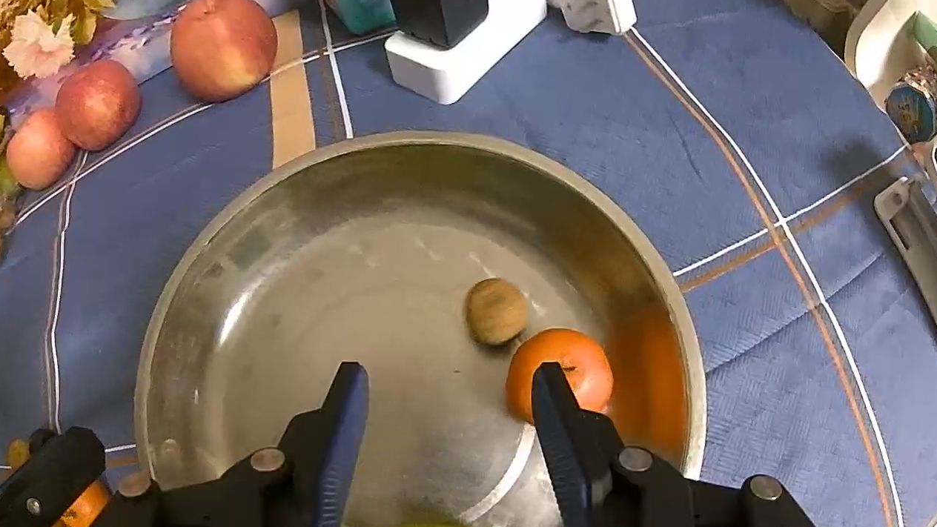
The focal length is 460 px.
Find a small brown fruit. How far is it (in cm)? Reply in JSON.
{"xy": [495, 305], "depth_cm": 17.5}
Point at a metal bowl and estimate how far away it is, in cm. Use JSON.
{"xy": [356, 252], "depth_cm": 21.2}
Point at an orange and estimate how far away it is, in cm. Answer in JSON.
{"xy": [582, 359], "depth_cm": 15.0}
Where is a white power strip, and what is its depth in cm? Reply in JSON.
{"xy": [438, 75], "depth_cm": 23.3}
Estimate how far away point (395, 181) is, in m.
0.209
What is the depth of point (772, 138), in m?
0.212
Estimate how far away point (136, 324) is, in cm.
21.1
